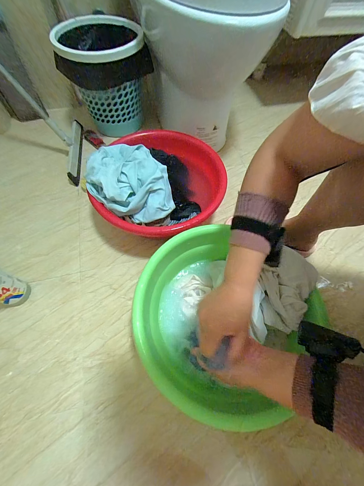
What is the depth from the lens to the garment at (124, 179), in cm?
52.4
